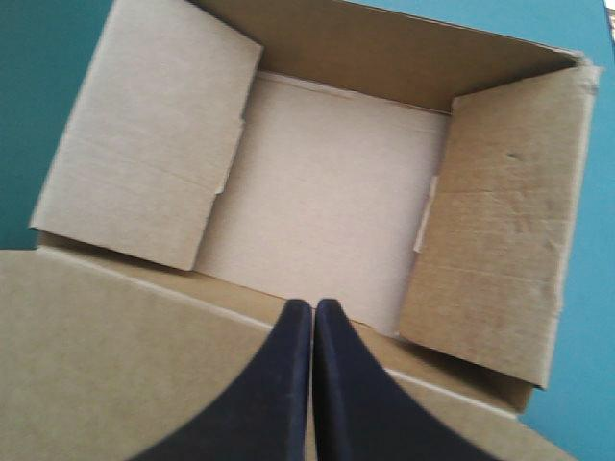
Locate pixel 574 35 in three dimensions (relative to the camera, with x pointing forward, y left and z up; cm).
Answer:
(38.7, -21.6, 14.0)

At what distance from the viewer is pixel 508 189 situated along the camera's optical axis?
0.280 meters

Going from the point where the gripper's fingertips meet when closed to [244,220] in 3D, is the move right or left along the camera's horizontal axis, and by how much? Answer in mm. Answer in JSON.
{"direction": "left", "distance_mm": 51}

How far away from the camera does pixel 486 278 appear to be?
0.272 meters

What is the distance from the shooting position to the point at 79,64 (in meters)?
0.410

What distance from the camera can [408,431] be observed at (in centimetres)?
6.7

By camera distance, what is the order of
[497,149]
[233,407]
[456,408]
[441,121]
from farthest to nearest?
[441,121] > [497,149] > [456,408] > [233,407]

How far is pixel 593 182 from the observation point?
36.1 centimetres

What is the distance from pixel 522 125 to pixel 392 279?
0.462 ft

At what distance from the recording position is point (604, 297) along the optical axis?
342 millimetres

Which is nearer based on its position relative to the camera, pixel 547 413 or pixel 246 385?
pixel 246 385

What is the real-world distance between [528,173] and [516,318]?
0.269 feet

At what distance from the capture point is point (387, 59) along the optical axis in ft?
1.088

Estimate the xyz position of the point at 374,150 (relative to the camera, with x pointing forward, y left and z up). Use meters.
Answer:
(0.382, -0.055, 0.047)

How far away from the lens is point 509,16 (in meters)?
0.394

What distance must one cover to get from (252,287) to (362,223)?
0.099 meters

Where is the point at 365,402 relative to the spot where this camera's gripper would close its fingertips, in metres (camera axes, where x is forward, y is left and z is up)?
(-0.048, -0.008, 0.002)

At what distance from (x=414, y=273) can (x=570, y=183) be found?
12.3cm

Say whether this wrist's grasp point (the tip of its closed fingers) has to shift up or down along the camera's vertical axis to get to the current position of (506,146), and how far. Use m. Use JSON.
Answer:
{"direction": "up", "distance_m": 0.070}

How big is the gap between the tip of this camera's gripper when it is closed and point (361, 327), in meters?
0.225

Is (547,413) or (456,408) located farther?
(547,413)

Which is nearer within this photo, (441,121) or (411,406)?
(411,406)

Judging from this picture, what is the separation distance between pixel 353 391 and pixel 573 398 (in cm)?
32.1

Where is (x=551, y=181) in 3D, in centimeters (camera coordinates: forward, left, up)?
(25.6, -13.1, 1.4)

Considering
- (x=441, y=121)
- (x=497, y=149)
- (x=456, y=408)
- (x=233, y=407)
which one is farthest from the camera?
(x=441, y=121)

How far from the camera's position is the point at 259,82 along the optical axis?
0.406 meters

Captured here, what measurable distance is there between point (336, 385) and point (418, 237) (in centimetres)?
29.2
